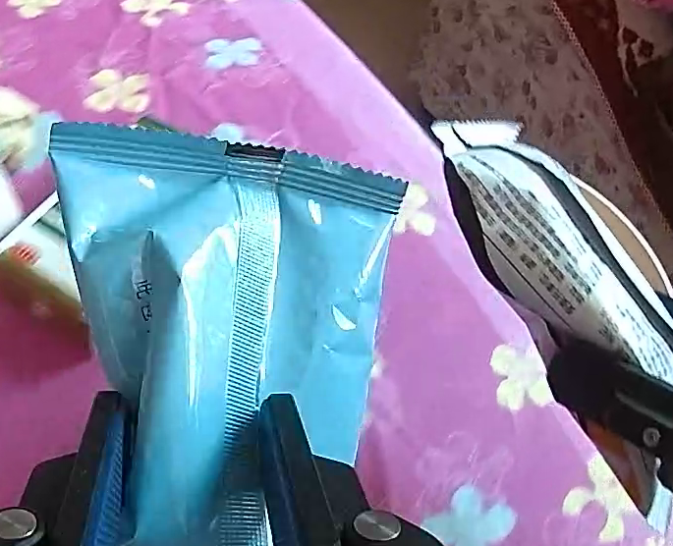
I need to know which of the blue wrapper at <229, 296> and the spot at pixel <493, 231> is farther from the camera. The spot at pixel <493, 231>.
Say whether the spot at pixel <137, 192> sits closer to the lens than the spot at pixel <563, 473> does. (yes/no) Yes.
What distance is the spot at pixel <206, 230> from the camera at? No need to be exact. Approx. 0.13 m.
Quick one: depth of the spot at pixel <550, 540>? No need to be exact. Approx. 0.23 m.
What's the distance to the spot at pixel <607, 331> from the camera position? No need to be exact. Approx. 0.15 m.
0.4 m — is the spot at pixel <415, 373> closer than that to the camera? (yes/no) Yes.
